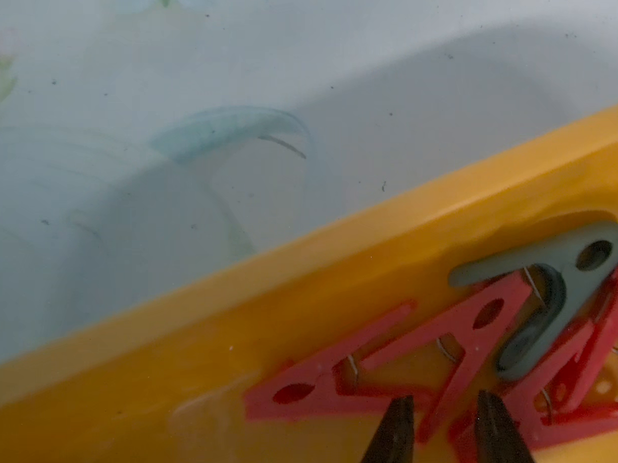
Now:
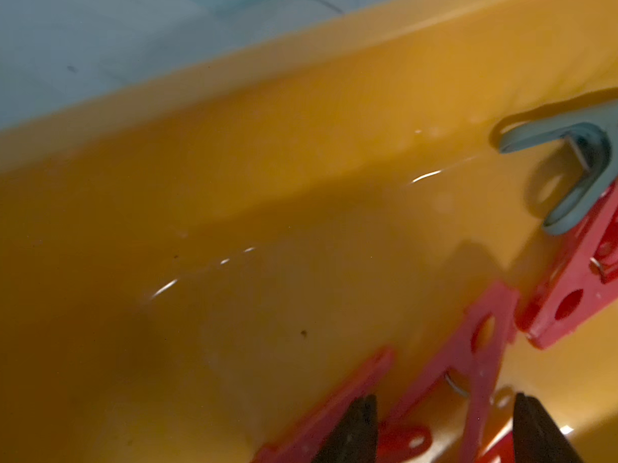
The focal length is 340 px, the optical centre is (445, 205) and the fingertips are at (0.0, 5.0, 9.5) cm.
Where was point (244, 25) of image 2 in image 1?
[202, 169]
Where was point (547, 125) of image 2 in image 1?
[497, 266]
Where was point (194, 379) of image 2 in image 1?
out of view
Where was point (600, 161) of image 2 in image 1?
[556, 298]
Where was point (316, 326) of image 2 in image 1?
out of view
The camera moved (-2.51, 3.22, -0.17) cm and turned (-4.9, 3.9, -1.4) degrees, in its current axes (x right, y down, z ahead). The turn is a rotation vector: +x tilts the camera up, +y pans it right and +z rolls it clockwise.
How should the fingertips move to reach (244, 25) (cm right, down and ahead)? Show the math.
Same point in image 1: (202, 169)
Lens distortion: small, but non-square pixels can throw off triangulation
Estimated depth ≈ 11.2 cm
Right of the camera ≈ -6.6 cm
Down from the camera ≈ -5.6 cm
Offset = (right, down, depth) − fingertips = (-6.6, -5.6, 11.2) − (0.0, 5.0, 9.5) = (-6.6, -10.6, 1.7) cm
Between the fingers? no
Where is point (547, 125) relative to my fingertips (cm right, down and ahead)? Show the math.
Same point in image 1: (497, 266)
Lens distortion: small
Corrected for the turn = (497, 266) rotated by (4.9, -3.9, 1.4) degrees = (472, 237)
Disparity in y = 237 − 125 = 112 px
Pixels from centre = 237 − 205 = 32 px
Depth = (focal length × move down − pixels from centre × move ahead) / disparity = (340 × 3.22 − 32 × (-0.17)) / 112 = (1094.8 − (-5.44)) / 112 = 1100.24 / 112 = 9.8 cm
Right of the camera = (x − centre x) × depth / focal length = (547 − 445) × 9.8 / 340 = 2.9 cm
Down from the camera = (y − centre y) × depth / focal length = (125 − 205) × 9.8 / 340 = -2.3 cm
Offset = (right, down, depth) − fingertips = (2.9, -2.3, 9.8) − (0.0, 5.0, 9.5) = (2.9, -7.3, 0.3) cm
Between the fingers? no
